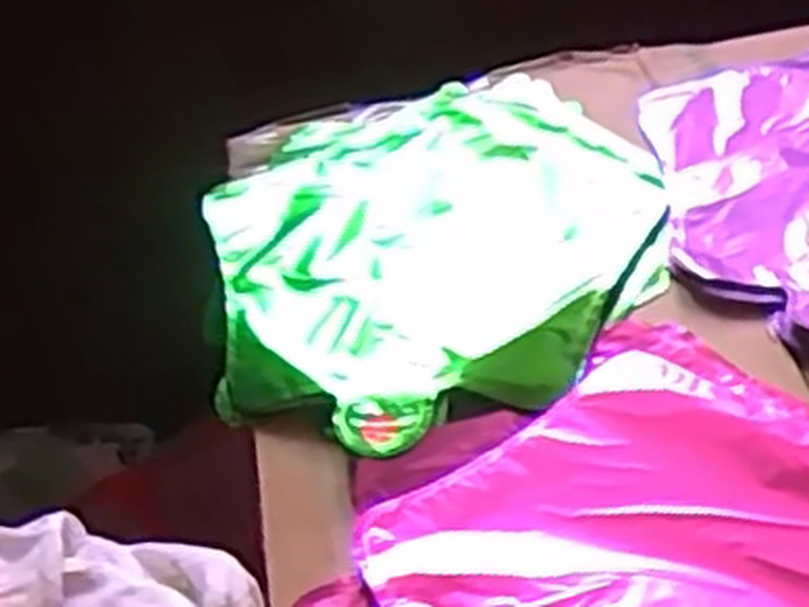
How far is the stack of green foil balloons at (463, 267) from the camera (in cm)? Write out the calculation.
Edges: (205, 223), (668, 223)
Physical size ≈ 24.3 cm
Size in pixels = 668 - 205 = 463 px
Focal length ≈ 1230 px
Depth = focal length · physical size / size in pixels = 1230 · 24.3 / 463 = 64.6 cm
